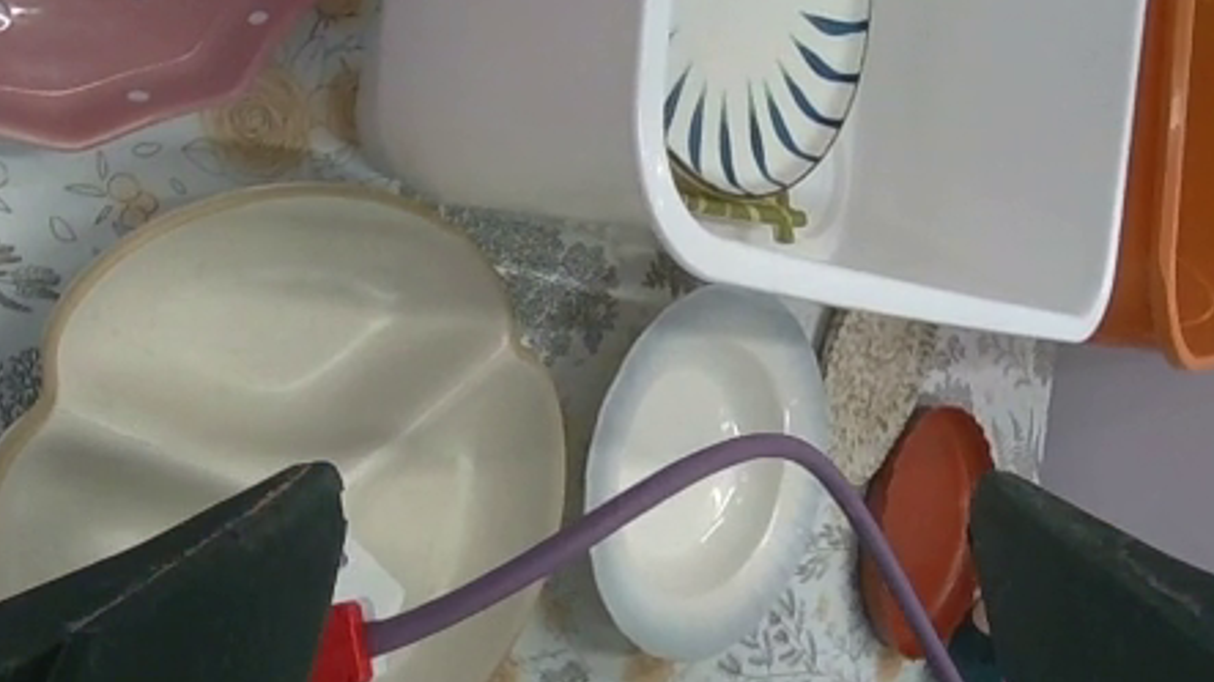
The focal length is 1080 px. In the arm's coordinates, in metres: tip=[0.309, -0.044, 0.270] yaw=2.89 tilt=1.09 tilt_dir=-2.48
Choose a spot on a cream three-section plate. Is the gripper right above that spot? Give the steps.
Cream three-section plate: pixel (275, 327)
Where the gripper would land: (48, 367)
Gap right in the picture ≈ 0.082 m
Gap up in the picture ≈ 0.006 m
Picture right, in the arm's axes = (cos(yaw), sin(yaw)) = (cos(2.89), sin(2.89)) = (-0.969, 0.249)
Picture up, in the arm's axes = (-sin(yaw), cos(yaw)) = (-0.249, -0.969)
Move = gap right × picture right + gap up × picture up = 0.082 × (-0.969, 0.249) + 0.006 × (-0.249, -0.969) = (-0.081, 0.015) m
New position = tip + move = (0.309, -0.044) + (-0.081, 0.015) = (0.228, -0.029) m
Distance to move = √((-0.081)² + 0.015²) = 0.082 m
Lined up (within 0.02 m)? 0.082 ≥ 0.02, so no
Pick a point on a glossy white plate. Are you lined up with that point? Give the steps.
Glossy white plate: pixel (724, 368)
Where the gripper would land: (48, 367)
Gap right in the picture ≈ 0.315 m
Gap up in the picture ≈ -0.026 m
Picture right, in the arm's axes = (cos(yaw), sin(yaw)) = (cos(2.89), sin(2.89)) = (-0.969, 0.249)
Picture up, in the arm's axes = (-sin(yaw), cos(yaw)) = (-0.249, -0.969)
Move = gap right × picture right + gap up × picture up = 0.315 × (-0.969, 0.249) + (-0.026) × (-0.249, -0.969) = (-0.299, 0.104) m
New position = tip + move = (0.309, -0.044) + (-0.299, 0.104) = (0.010, 0.060) m
Distance to move = √((-0.299)² + 0.104²) = 0.317 m
Lined up (within 0.02 m)? 0.317 ≥ 0.02, so no
